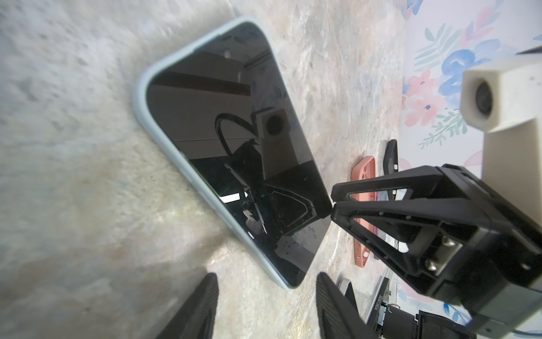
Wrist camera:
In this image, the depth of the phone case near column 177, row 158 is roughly 3.0in.
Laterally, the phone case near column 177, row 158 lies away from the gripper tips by 1.4in to the left.
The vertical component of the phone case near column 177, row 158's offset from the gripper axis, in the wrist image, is 2.3in up.
